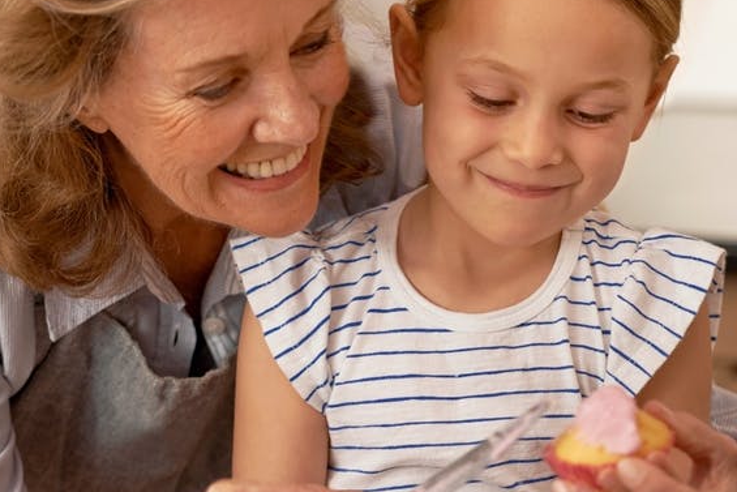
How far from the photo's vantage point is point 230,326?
5.25 feet

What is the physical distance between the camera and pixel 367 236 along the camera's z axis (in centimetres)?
145

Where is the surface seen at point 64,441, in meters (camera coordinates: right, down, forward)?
(-0.29, 0.19, 1.65)

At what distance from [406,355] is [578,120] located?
0.78 feet

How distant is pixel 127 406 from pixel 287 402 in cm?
30

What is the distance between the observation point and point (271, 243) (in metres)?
1.43

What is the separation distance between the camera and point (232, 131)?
1.31m

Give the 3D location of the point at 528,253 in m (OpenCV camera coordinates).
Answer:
(0.13, 0.01, 1.40)

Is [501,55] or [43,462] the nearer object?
[501,55]

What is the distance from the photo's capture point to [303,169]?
1.37m

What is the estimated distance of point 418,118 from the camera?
5.52ft

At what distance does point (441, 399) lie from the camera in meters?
1.34

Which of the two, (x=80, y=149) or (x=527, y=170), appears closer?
(x=527, y=170)

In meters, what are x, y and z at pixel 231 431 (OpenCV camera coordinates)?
(-0.14, 0.18, 1.70)

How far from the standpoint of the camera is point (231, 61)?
1.30 metres

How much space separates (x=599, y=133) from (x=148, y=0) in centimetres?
35

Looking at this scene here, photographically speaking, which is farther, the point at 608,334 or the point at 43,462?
the point at 43,462

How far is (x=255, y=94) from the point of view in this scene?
1313 mm

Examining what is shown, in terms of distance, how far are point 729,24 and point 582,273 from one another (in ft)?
5.35

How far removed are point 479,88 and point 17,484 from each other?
57cm

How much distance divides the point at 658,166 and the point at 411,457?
1411 mm
